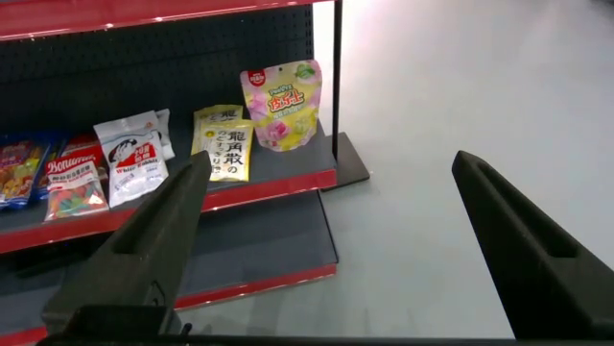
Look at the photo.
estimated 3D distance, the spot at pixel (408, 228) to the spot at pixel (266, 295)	584 mm
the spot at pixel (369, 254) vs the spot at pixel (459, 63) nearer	the spot at pixel (369, 254)
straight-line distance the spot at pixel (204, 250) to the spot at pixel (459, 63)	1743 mm
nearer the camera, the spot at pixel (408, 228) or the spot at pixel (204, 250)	the spot at pixel (204, 250)
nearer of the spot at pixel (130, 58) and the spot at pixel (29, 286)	the spot at pixel (130, 58)
